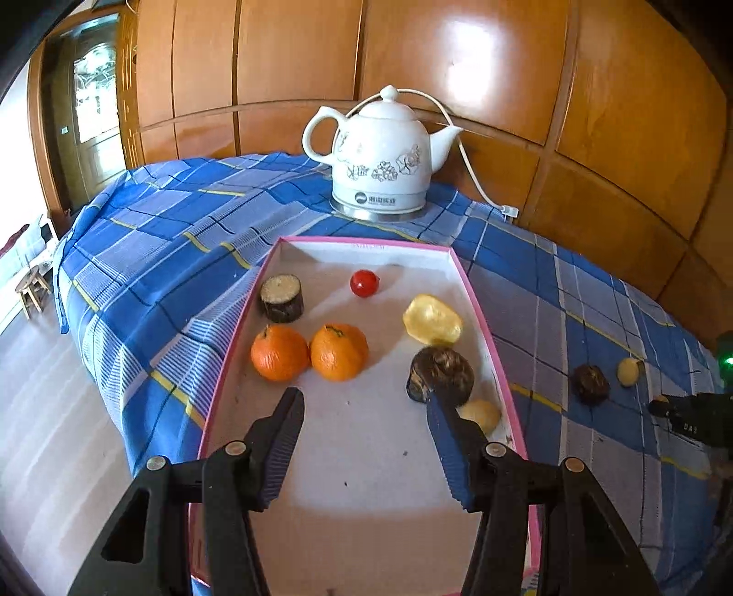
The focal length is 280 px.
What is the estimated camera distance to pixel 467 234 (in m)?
0.384

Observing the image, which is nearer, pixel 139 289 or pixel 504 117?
pixel 139 289

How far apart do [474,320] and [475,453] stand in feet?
0.537

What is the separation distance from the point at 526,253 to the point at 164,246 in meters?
0.520

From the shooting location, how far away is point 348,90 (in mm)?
440

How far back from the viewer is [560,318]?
0.282m

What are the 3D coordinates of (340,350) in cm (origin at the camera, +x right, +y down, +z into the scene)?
(-1.6, 1.9, 18.1)

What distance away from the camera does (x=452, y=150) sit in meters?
0.446

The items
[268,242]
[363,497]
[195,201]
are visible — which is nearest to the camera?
[363,497]

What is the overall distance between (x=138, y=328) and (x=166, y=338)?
0.029m

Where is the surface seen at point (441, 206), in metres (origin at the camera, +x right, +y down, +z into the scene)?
(0.136, -0.199, 0.456)

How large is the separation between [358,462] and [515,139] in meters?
0.543

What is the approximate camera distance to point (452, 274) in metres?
0.280

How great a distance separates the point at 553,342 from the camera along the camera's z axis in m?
0.253

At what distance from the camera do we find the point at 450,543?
4.82 inches

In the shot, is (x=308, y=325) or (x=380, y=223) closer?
(x=308, y=325)

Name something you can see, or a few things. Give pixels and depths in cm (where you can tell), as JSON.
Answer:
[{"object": "dark cut stump", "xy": [282, 298], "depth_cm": 21.9}, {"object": "small yellow fruit", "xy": [481, 414], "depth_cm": 16.2}, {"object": "pink-rimmed tray", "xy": [477, 298]}, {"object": "white electric kettle", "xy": [380, 161], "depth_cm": 32.5}, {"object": "dark round fruit", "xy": [442, 372], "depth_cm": 18.0}, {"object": "red tomato", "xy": [364, 284], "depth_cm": 25.1}]

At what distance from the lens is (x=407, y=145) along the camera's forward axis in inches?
12.45
